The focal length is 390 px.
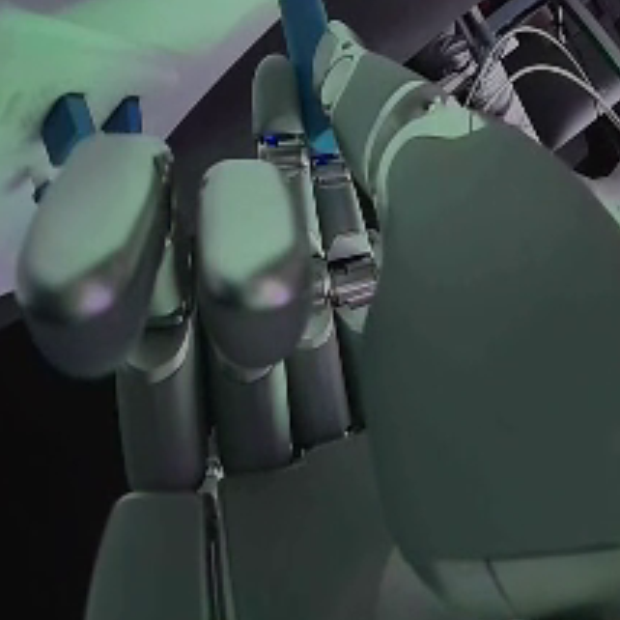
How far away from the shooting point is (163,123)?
0.791ft

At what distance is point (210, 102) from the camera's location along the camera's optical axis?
0.266 m

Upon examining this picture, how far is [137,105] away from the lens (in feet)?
0.627

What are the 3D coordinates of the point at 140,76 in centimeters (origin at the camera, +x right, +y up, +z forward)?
(-9.3, 8.9, 18.0)

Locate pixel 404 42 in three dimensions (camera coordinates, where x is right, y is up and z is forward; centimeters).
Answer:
(11.7, 28.6, 45.3)

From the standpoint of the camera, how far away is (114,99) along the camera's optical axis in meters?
0.180

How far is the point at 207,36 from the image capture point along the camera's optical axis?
18.7 cm

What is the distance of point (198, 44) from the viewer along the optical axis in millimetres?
189

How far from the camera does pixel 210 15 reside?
172 mm

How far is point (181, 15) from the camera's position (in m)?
0.158

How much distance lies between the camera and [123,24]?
139mm
